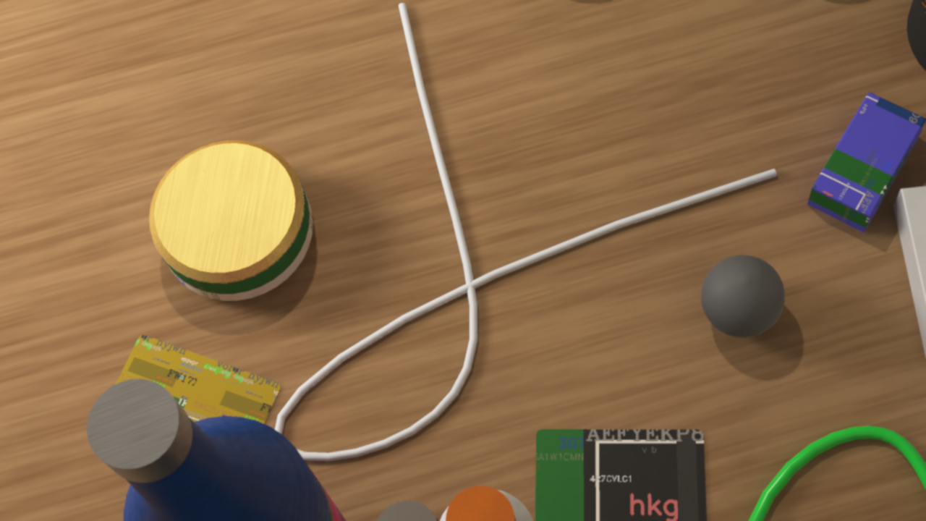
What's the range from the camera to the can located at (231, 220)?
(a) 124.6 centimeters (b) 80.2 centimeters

b

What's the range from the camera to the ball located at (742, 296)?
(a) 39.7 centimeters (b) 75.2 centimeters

b

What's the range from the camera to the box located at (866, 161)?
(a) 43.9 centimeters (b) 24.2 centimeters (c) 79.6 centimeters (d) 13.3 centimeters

c

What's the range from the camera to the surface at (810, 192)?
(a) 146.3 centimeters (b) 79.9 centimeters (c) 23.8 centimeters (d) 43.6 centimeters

b

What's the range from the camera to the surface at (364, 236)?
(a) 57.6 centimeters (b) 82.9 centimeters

b

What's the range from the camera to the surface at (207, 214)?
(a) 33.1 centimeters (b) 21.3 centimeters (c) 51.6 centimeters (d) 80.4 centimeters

d

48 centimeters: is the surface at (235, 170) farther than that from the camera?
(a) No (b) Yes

b

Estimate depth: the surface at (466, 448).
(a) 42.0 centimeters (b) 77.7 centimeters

b

